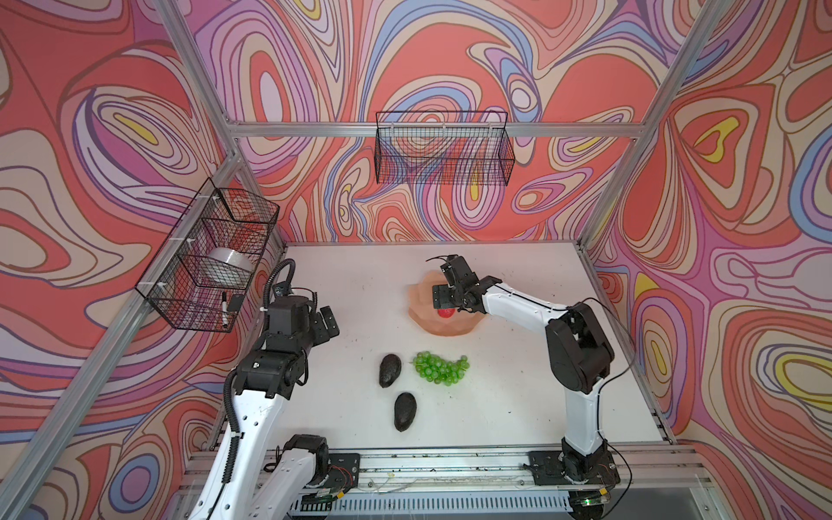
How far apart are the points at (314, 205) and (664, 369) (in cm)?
119.3
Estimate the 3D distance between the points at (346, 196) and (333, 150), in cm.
16.7
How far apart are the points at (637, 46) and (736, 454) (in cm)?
97.1
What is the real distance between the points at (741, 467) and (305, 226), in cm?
136.5
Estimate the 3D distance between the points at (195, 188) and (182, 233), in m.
0.128
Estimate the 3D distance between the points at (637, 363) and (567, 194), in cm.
59.7
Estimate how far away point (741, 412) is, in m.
0.664
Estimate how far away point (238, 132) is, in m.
0.898
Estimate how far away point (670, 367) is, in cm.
85.2
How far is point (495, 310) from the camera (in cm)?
68.2
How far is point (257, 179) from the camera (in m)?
1.045
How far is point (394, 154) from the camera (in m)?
1.015
